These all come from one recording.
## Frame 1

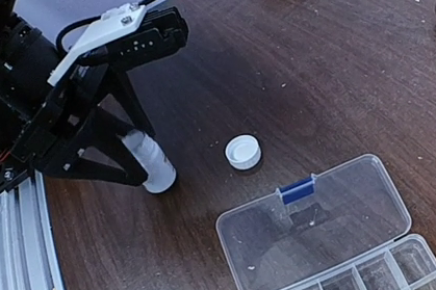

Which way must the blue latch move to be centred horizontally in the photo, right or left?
left
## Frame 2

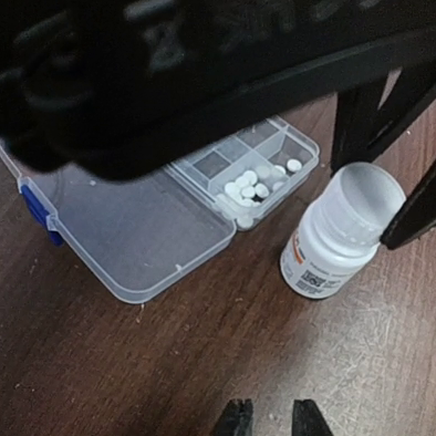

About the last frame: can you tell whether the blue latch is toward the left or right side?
left
